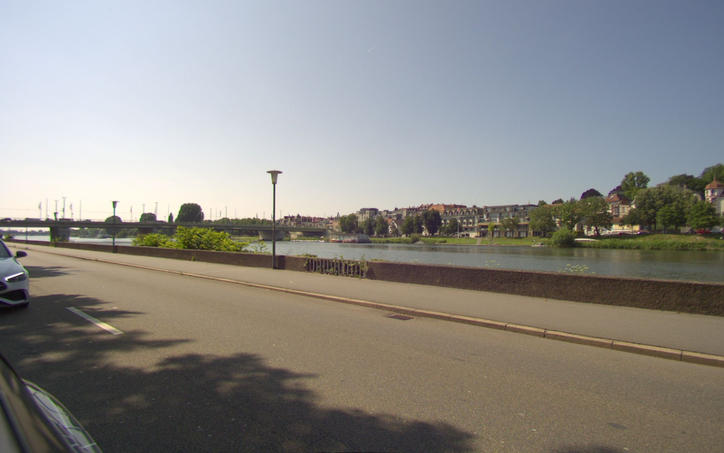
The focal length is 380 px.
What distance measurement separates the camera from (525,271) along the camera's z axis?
348 inches

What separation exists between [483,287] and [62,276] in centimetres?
1414

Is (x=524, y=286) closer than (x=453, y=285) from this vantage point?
Yes

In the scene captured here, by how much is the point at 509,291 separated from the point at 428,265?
2274 millimetres

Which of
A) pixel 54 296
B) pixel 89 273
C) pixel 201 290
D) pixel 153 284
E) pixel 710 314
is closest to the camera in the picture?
pixel 710 314

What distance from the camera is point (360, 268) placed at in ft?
40.5

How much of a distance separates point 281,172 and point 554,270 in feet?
35.1

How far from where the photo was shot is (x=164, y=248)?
22946 mm

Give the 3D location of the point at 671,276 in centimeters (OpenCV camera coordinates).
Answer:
(616, 98, 736)

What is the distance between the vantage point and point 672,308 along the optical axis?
7.07 metres

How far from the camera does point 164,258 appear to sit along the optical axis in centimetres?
2264

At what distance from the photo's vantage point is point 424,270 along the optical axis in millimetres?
10670

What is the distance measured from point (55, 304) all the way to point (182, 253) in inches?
541

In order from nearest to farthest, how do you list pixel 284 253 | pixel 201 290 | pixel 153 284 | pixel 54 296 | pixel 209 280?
pixel 54 296 < pixel 201 290 < pixel 153 284 < pixel 209 280 < pixel 284 253

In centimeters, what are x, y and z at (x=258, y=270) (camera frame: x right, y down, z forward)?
(-395, 175, 1512)

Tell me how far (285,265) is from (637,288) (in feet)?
36.8

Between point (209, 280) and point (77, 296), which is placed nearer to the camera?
point (77, 296)

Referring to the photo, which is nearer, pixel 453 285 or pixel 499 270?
pixel 499 270

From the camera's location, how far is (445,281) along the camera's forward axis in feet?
33.5

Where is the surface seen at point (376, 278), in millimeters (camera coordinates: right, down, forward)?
(648, 1606, 11792)

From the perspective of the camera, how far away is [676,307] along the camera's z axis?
23.1 ft

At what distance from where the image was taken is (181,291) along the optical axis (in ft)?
33.1

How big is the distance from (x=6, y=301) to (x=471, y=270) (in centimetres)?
1010
